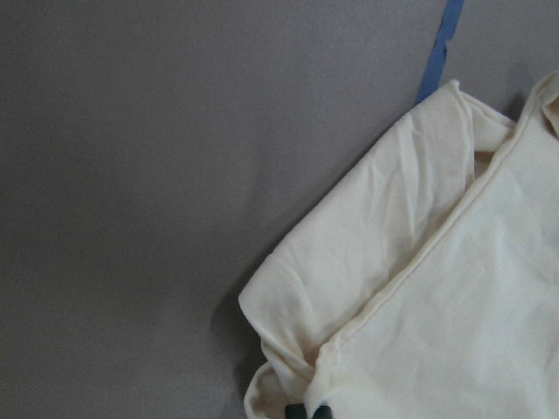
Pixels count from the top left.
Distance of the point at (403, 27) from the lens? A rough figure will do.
That's 20cm.
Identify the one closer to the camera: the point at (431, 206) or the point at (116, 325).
Looks like the point at (116, 325).
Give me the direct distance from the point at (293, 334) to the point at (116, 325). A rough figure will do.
They're about 7cm apart.
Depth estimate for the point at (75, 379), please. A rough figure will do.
The camera is 15cm from the point at (75, 379).
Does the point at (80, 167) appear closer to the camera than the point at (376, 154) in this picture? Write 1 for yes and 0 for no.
1
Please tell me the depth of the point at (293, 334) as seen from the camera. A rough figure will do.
Maybe 16cm.
